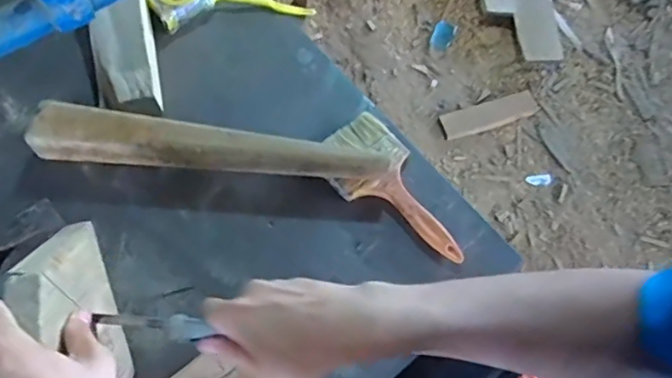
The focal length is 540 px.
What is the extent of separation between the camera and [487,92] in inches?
62.52

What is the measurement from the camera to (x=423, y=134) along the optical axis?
1.51m

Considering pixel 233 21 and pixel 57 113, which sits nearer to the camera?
pixel 57 113

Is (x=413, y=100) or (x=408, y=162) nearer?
(x=408, y=162)

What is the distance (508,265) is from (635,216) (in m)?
1.08

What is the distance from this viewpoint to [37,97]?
0.60 meters

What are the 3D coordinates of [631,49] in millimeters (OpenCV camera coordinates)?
(914, -430, 1669)

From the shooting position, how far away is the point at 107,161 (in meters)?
0.56

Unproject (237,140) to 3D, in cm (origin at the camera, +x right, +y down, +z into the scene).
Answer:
(-9.8, -4.8, 53.7)

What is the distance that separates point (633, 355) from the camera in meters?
0.37

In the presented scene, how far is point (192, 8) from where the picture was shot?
2.118 feet

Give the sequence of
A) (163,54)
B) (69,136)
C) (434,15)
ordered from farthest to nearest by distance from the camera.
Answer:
(434,15)
(163,54)
(69,136)

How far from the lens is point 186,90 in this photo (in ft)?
2.09

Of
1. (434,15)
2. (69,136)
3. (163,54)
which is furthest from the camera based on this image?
(434,15)

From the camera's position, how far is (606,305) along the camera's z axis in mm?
379

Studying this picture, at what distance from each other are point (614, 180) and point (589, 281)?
3.996ft

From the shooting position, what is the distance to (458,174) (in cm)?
147.3

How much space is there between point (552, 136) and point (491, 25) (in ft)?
1.37

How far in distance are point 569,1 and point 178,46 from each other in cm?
152.1

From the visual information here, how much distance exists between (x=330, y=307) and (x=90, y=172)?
327 millimetres

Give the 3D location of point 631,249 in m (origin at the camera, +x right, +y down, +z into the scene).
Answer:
(0.766, 0.155, 1.399)

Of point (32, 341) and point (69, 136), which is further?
point (69, 136)

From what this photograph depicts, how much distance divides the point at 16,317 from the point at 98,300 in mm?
94
